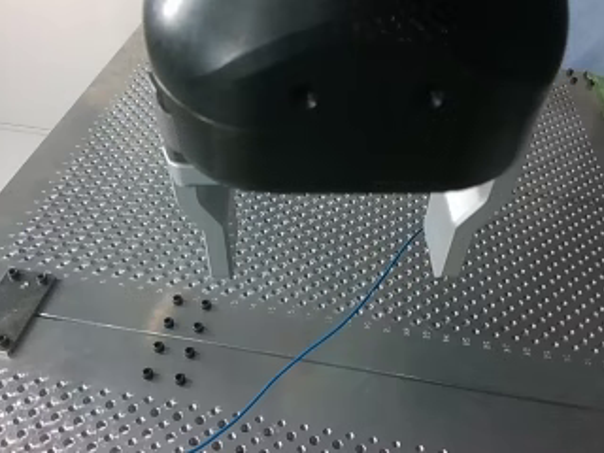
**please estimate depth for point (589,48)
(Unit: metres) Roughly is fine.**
1.19 m

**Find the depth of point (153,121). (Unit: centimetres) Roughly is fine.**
83 cm

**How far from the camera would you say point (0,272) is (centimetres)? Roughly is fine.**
59 cm

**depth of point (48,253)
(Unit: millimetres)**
622 mm

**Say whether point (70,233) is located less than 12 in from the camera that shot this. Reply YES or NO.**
NO

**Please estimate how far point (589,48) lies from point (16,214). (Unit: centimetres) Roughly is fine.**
111 cm

